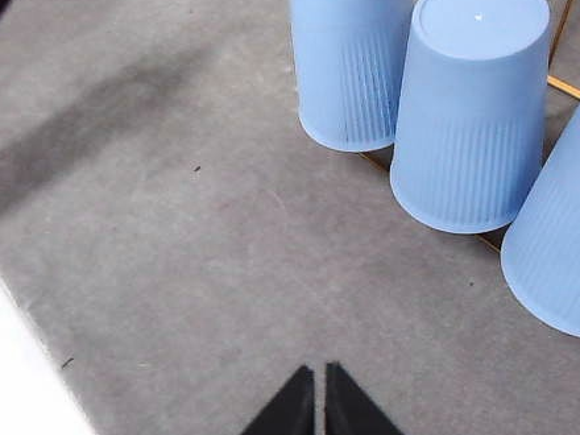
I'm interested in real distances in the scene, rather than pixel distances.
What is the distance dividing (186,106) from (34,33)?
197 mm

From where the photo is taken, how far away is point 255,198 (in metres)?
0.409

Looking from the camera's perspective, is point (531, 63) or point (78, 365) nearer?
point (531, 63)

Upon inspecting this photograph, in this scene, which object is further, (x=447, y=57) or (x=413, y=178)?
(x=413, y=178)

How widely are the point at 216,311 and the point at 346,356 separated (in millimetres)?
87

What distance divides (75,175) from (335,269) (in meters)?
0.219

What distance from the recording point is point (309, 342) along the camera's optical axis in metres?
0.343

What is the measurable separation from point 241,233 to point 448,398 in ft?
0.552

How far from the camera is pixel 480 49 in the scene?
0.782 feet

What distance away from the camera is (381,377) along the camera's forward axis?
0.322m

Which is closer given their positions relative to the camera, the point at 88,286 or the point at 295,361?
the point at 295,361

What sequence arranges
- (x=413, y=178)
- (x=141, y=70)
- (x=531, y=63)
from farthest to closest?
(x=141, y=70)
(x=413, y=178)
(x=531, y=63)

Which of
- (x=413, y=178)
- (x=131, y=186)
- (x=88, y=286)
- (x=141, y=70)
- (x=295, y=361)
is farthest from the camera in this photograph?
(x=141, y=70)

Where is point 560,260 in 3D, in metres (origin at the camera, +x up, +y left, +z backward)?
(-0.017, -0.106, -0.228)

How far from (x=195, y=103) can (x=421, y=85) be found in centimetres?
25.1

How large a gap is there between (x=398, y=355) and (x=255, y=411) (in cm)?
8.6

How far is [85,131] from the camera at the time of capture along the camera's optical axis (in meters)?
0.482

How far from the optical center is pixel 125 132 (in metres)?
0.472

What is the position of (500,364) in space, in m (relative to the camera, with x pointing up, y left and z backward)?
(-0.079, -0.113, -0.312)

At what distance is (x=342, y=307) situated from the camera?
35.0cm

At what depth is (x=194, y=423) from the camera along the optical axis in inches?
13.06

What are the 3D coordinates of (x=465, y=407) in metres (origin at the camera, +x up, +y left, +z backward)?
(-0.100, -0.092, -0.304)

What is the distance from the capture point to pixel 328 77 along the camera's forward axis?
12.49 inches
